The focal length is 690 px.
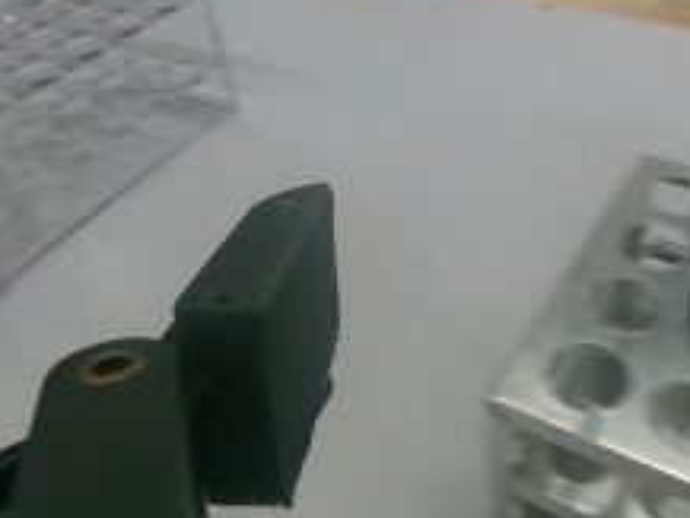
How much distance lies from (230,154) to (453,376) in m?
0.180

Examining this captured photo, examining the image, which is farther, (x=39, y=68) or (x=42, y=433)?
(x=39, y=68)

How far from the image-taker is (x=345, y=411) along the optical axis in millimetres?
237

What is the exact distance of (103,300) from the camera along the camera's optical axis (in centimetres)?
29.7

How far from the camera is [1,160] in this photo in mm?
300

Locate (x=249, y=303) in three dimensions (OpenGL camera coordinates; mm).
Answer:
(-10, -5, -75)

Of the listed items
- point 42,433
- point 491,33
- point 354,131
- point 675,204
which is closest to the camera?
point 42,433

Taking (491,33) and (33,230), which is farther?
(491,33)

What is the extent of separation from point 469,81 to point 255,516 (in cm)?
26.1

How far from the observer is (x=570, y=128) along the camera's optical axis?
13.20 inches

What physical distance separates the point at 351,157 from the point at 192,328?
27.4 centimetres

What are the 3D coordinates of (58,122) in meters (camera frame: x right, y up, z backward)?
(-0.129, 0.063, -0.344)

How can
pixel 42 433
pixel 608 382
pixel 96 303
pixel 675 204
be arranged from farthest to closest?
pixel 96 303
pixel 675 204
pixel 608 382
pixel 42 433

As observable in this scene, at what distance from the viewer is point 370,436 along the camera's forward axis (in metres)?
0.228

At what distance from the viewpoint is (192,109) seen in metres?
0.392

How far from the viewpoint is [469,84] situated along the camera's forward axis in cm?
37.9

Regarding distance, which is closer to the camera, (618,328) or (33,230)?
(618,328)

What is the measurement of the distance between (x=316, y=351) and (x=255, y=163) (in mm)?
269

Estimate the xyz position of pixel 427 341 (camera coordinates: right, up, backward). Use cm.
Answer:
(3.1, -3.0, -25.2)

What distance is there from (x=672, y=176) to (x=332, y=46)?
0.287 meters

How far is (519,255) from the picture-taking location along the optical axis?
27.6 cm

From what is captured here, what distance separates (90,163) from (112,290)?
2.57 inches

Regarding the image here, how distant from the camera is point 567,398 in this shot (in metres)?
0.141
